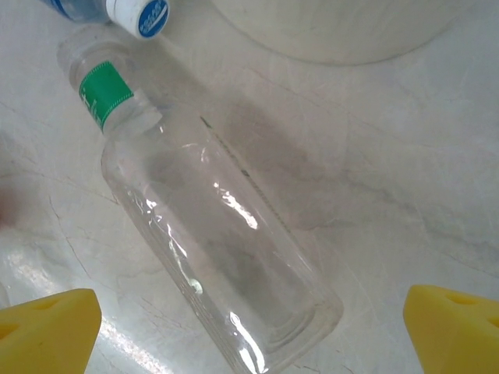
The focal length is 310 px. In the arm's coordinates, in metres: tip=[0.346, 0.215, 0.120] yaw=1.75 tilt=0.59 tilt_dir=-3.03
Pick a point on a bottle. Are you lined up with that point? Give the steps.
Bottle: pixel (143, 17)
Going straight down, the gripper lands at: (243, 264)
Gap right in the image ≈ -0.057 m
Gap up in the image ≈ 0.142 m
Image right, in the arm's axes = (cos(yaw), sin(yaw)) = (cos(1.75), sin(1.75)) = (-0.178, 0.984)
Image up, in the arm's axes = (-sin(yaw), cos(yaw)) = (-0.984, -0.178)
Move = gap right × image right + gap up × image up = -0.057 × (-0.178, 0.984) + 0.142 × (-0.984, -0.178) = (-0.130, -0.081) m
Goal = tip + move = (0.346, 0.215) + (-0.130, -0.081) = (0.216, 0.134) m
Length of the move = √((-0.130)² + (-0.081)²) = 0.153 m
Lined up (within 0.02 m)? 0.153 ≥ 0.02, so no
